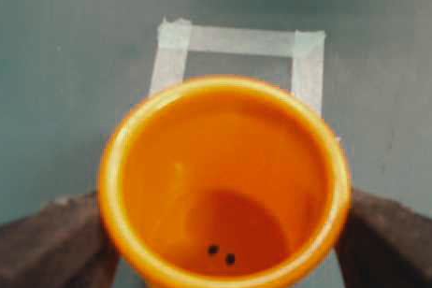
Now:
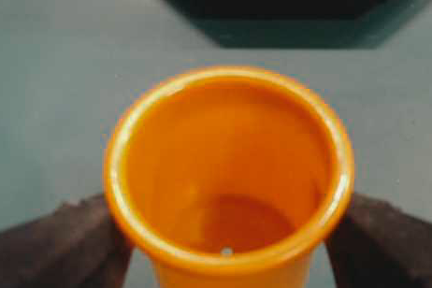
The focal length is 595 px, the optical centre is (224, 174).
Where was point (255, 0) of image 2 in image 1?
out of view
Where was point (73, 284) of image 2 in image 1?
on the gripper
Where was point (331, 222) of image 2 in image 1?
moved
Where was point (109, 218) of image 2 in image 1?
on the gripper
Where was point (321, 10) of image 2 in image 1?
out of view
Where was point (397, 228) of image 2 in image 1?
on the gripper
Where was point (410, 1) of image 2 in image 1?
out of view
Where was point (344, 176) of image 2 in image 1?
moved
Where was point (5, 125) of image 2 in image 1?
out of view
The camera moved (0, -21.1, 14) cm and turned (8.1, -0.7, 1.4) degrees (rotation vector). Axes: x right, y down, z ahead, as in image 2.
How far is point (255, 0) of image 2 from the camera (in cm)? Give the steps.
In image 1: out of view, so can't triangulate
Estimated depth ≈ 26.5 cm
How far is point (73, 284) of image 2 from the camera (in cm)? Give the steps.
In image 1: it moves with the camera, so can't triangulate
Estimated depth ≈ 11.4 cm
